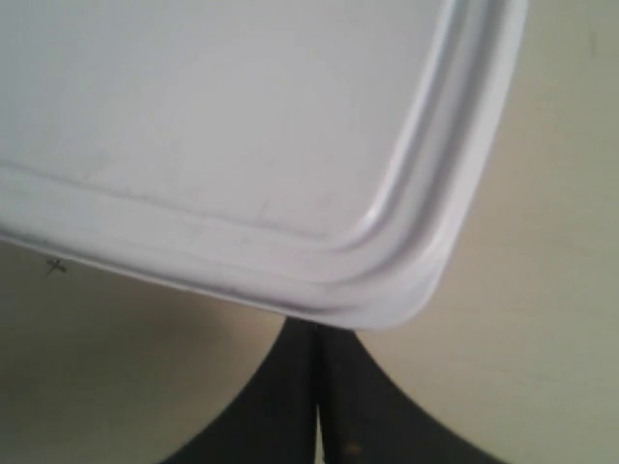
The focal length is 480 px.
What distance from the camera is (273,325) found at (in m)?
0.17

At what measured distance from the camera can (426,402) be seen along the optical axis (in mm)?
153

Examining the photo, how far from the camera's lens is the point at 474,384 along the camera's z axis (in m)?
0.15

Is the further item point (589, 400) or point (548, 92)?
point (548, 92)

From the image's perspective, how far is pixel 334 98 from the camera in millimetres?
165

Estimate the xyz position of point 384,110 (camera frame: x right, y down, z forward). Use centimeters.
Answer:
(2.6, -3.5, 16.3)

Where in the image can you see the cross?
(57, 268)

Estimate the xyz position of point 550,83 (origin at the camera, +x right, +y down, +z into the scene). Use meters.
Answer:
(0.088, -0.047, 0.174)

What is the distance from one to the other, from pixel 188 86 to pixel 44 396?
121mm

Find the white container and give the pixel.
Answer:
(214, 127)

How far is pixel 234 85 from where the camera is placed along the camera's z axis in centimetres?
16.9

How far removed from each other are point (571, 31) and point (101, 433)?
221 millimetres

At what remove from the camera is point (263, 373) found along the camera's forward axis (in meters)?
0.09

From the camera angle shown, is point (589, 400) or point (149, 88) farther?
point (149, 88)

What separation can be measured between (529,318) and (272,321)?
0.09 m

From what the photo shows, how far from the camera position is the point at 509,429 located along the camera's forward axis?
14.7 centimetres

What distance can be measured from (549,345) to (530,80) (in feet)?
0.31

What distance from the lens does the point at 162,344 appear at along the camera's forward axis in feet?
0.55
